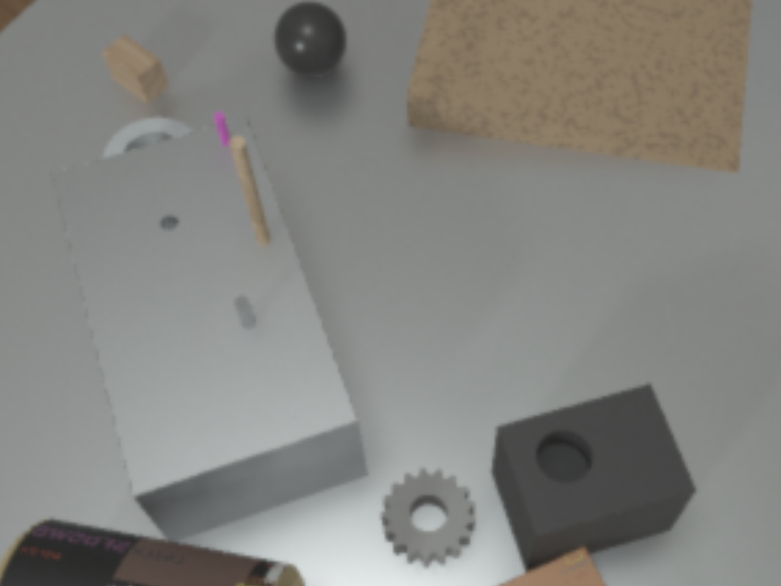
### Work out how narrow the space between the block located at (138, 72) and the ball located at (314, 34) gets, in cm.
6.2 cm

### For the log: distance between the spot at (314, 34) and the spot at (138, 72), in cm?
9.7 cm

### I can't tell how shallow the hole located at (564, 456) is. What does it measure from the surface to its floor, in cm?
1.5 cm

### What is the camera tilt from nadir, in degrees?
30°

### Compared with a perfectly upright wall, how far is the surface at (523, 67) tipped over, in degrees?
81°

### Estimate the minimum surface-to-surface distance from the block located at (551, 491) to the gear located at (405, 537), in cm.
1.4 cm

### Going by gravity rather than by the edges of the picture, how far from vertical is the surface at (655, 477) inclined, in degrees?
90°

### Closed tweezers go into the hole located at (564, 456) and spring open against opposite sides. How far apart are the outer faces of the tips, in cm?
2.3 cm

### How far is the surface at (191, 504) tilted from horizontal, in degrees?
90°

